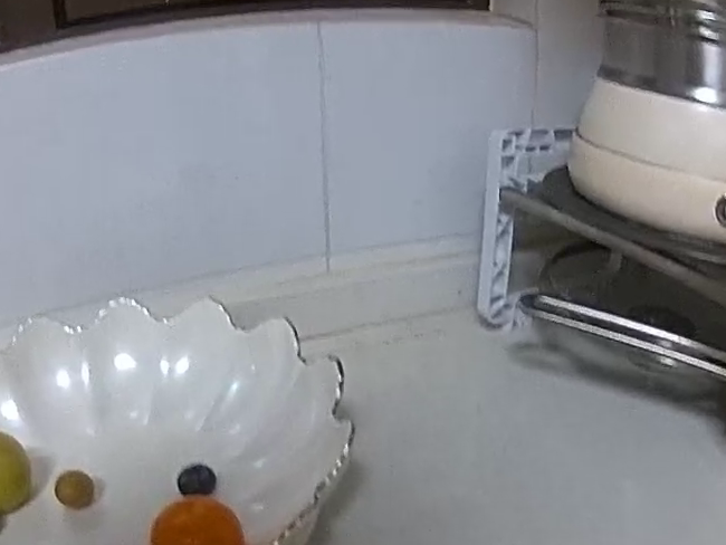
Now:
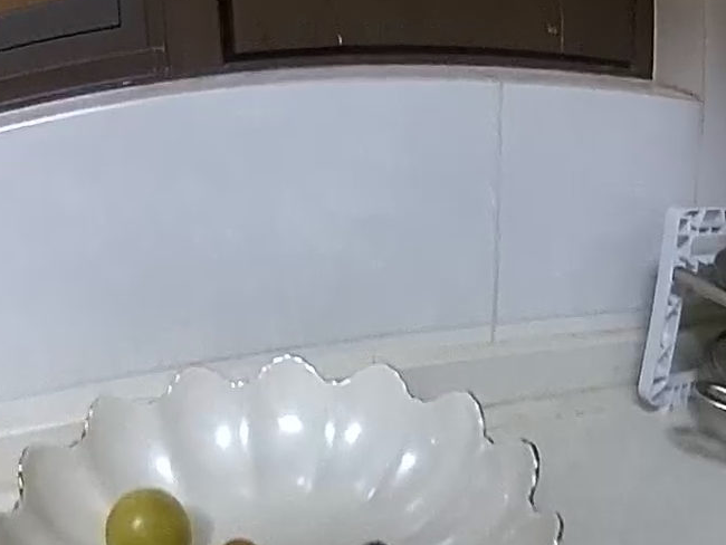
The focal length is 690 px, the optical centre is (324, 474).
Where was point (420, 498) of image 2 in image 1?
[242, 422]
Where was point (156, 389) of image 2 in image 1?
[2, 341]
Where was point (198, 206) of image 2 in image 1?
[31, 167]
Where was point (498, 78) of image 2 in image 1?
[318, 21]
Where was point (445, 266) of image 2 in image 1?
[273, 203]
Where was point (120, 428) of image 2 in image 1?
out of view
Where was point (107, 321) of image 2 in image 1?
out of view
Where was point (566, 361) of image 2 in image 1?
[406, 287]
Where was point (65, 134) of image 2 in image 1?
out of view
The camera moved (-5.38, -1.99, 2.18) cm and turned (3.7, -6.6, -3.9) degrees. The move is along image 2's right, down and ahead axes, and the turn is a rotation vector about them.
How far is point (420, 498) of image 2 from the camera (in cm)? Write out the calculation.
Same point in image 1: (242, 422)
Lens distortion: small
With the camera's turn undone = (242, 422) rotated by (-3.7, 6.6, 3.9) degrees = (324, 464)
Parallax in x = 324 - 420 = -96 px
Pixels from centre = 324 - 324 = 0 px
Depth = (focal length * move right - pixels from centre * move ahead) / parallax = (690 * (-5.38) - 0 * 2.18) / (-96) = (-3712.2 - 0) / (-96) = -3712.2 / (-96) = 38.7 cm
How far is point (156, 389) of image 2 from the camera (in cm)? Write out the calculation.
Same point in image 1: (2, 341)
Lens distortion: too large to triangulate
Estimated depth: about 47.0 cm
